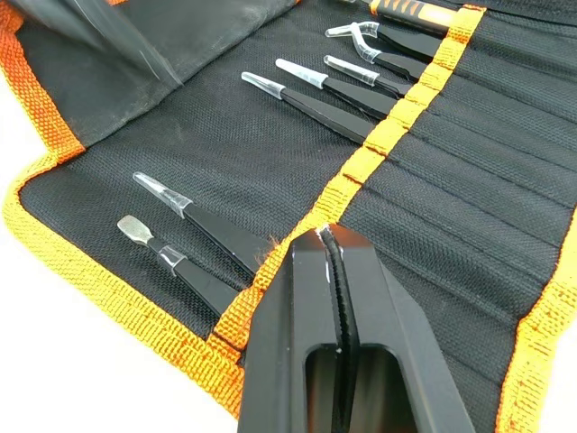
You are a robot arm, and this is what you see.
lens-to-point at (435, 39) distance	15.1 cm.
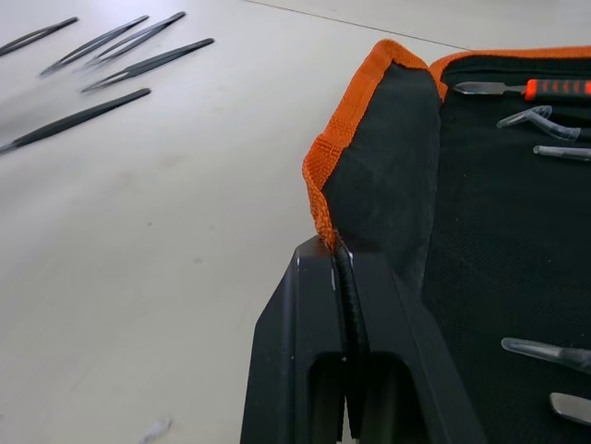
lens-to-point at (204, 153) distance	18.6 cm.
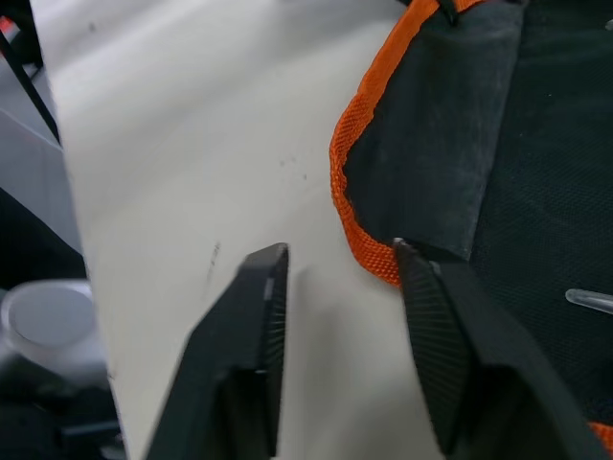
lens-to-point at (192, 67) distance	19.2 cm.
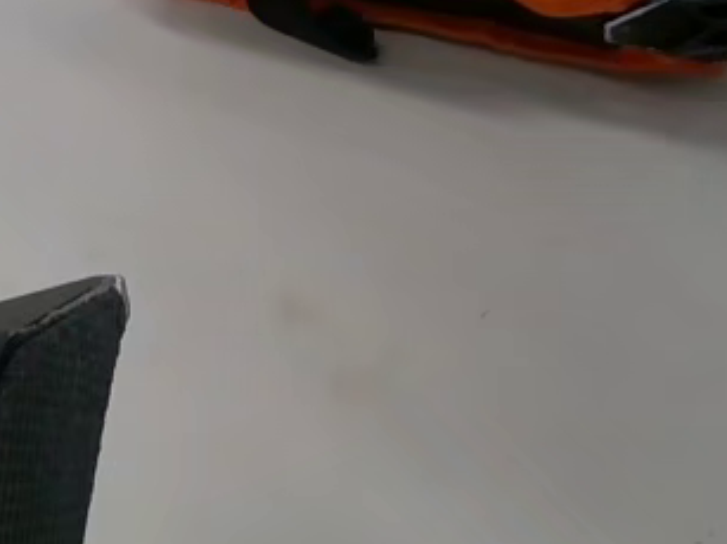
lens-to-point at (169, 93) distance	25.3 cm.
